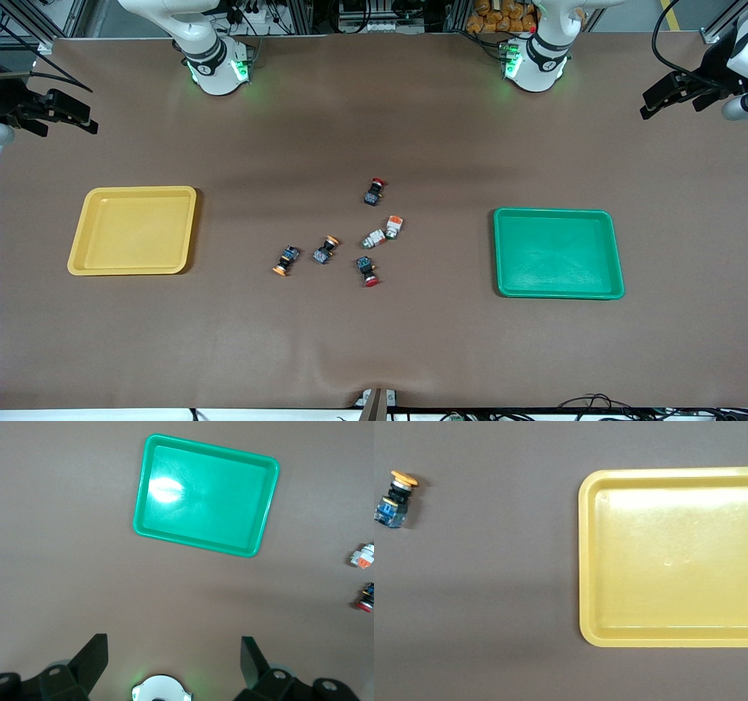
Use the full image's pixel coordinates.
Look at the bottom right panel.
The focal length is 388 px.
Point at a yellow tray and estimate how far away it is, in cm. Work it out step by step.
Position in the image: (697, 555)
Edges: (697, 468), (697, 647)
Size in the image = 647 - 468 = 179 px
Actual size ≈ 26.5 cm
Depth = focal length × actual size / size in the image = 388 × 26.5 / 179 = 57.4 cm
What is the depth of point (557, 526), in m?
0.59
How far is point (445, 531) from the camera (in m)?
0.61
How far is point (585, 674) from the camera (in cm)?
64.6
